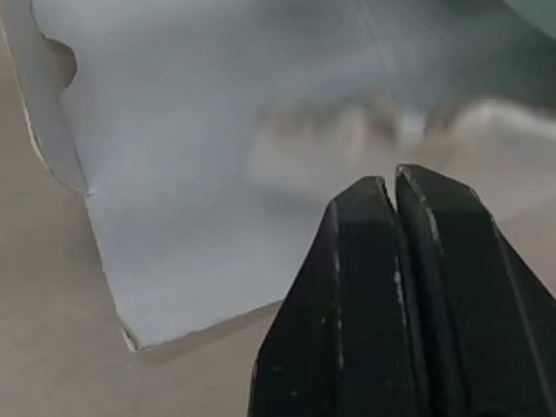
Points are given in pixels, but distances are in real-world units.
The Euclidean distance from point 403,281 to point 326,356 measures 12 millimeters.
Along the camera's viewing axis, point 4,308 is 169 millimeters out.
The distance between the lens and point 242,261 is 173 millimeters.
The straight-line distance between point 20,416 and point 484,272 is 128 millimeters.
